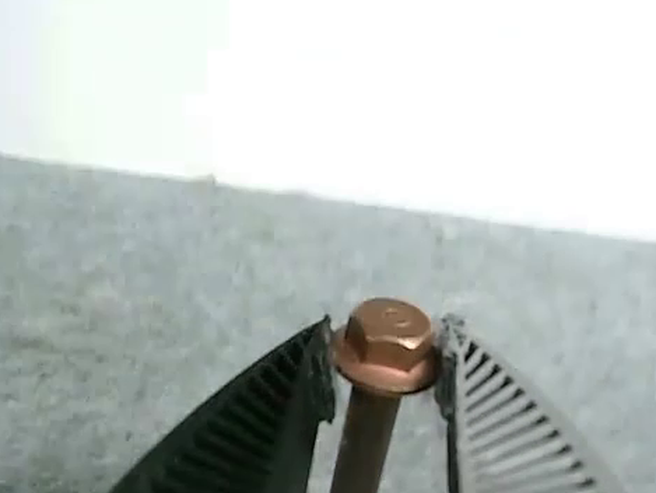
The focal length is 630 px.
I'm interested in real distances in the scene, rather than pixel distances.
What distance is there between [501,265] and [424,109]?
11.8 cm

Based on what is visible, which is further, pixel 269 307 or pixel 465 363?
pixel 269 307

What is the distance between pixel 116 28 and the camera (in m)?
0.359

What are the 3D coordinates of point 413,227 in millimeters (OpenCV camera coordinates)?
(61, -14, 449)

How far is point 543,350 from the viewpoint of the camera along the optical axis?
0.347 m

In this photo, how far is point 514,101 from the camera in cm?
40.1

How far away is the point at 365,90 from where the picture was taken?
38.9 centimetres

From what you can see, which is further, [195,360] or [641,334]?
[641,334]

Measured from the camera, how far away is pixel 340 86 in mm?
386

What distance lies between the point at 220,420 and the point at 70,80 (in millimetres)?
326

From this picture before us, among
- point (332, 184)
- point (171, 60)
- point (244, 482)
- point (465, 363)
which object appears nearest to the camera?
point (244, 482)

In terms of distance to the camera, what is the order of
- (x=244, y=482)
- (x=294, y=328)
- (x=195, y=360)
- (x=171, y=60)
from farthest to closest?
(x=171, y=60)
(x=294, y=328)
(x=195, y=360)
(x=244, y=482)

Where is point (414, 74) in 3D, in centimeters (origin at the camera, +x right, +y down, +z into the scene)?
(5.4, -10.6, 38.7)

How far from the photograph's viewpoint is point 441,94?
39.4 cm

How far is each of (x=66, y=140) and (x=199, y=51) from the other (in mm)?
98

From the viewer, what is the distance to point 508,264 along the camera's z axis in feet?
1.407

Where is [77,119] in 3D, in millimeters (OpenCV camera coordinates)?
(-147, -75, 383)

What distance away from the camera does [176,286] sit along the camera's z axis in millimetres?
337

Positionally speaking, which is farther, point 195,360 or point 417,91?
point 417,91

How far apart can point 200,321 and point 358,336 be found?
214mm

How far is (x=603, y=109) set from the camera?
409 mm

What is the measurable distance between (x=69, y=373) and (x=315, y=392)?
19.2 centimetres

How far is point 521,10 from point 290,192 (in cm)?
19.3
